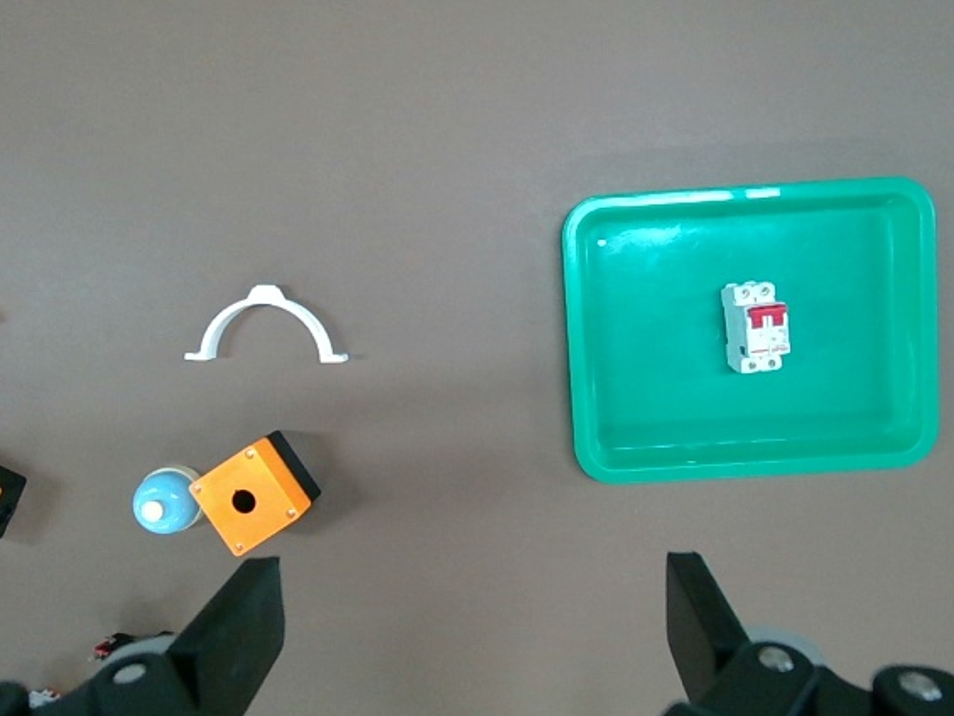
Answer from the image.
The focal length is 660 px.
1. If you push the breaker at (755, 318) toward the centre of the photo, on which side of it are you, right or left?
right
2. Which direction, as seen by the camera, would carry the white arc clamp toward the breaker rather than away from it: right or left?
right
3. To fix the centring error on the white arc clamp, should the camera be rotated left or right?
left
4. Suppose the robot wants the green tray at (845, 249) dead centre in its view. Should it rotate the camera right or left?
right
